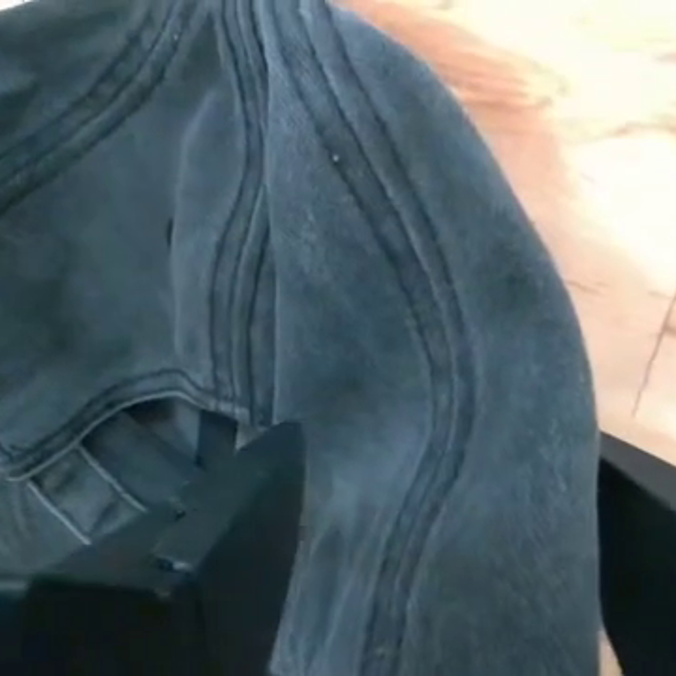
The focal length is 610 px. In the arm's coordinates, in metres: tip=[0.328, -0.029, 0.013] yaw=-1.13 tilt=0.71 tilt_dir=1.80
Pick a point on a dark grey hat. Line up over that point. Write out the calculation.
Dark grey hat: at (445, 432)
Where the gripper would land: (441, 442)
Gap right in the image ~ 0.001 m
Gap up in the image ~ 0.003 m
Image right, in the arm's axes = (cos(yaw), sin(yaw)) = (cos(-1.13), sin(-1.13)) = (0.427, -0.904)
Image up, in the arm's axes = (-sin(yaw), cos(yaw)) = (0.904, 0.427)
Move = gap right * image right + gap up * image up = 0.001 * (0.427, -0.904) + 0.003 * (0.904, 0.427) = (0.003, 0.000) m
Target = tip + move = (0.328, -0.029) + (0.003, 0.000) = (0.331, -0.029) m
Length of the move = sqrt(0.003**2 + 0.000**2) = 0.003 m
Lined up already (within 0.02 m)? 0.003 < 0.02, so yes
